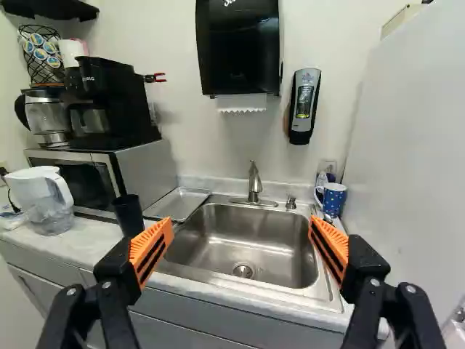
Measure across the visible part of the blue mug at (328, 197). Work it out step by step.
True size: about 13.7 cm
Edges: (324, 212), (333, 183)
Size in the image = sqrt((333 - 324)^2 + (212 - 183)^2) = 30 px
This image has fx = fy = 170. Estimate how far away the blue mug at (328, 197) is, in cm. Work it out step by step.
Distance from the camera = focal length * true size / size in the image = 170 * 13.7 / 30 = 77.6 cm
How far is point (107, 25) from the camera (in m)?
0.876
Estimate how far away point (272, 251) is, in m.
0.851
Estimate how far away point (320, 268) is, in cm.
53.9
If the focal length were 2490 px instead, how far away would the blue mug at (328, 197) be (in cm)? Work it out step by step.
Distance from the camera = focal length * true size / size in the image = 2490 * 13.7 / 30 = 1137.1 cm
